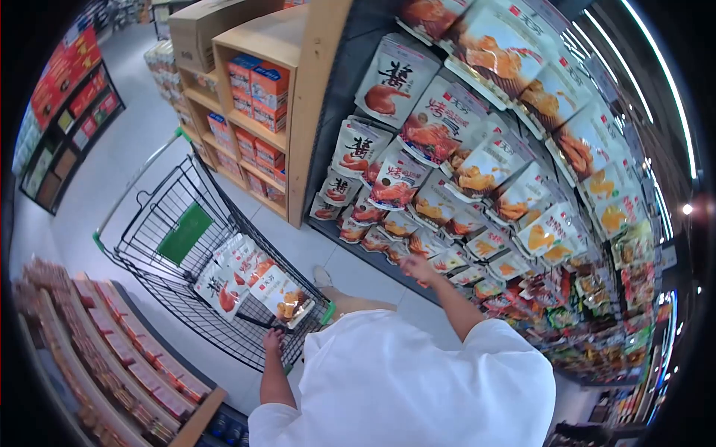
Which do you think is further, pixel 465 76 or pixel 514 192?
pixel 514 192

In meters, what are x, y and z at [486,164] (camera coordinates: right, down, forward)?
(0.355, -0.178, 0.545)

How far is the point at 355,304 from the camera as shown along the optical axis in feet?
2.509

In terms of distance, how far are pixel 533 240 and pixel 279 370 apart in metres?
0.916

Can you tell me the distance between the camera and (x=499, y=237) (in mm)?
851

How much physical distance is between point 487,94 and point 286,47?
0.514m

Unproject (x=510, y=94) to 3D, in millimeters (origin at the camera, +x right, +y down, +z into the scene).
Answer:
(317, -280, 335)

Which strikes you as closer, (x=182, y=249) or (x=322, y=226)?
(x=182, y=249)

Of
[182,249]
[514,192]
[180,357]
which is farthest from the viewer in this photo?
[180,357]

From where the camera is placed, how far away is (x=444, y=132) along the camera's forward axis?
1.835 ft

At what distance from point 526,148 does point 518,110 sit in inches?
4.04

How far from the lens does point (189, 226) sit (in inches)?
29.11

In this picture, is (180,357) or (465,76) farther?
(180,357)

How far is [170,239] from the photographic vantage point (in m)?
0.658

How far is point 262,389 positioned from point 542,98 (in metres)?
0.980

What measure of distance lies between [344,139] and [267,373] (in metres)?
0.783

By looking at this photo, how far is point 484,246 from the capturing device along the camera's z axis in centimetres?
91.7

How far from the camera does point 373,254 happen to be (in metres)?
1.479

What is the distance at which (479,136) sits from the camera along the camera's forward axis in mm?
527

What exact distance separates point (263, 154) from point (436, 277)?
85.9 centimetres

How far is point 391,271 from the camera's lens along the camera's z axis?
1.528 meters

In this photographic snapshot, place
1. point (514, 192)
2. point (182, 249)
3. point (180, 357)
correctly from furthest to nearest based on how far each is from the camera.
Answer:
point (180, 357)
point (182, 249)
point (514, 192)

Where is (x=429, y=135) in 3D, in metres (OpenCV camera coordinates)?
(0.198, -0.259, 0.576)
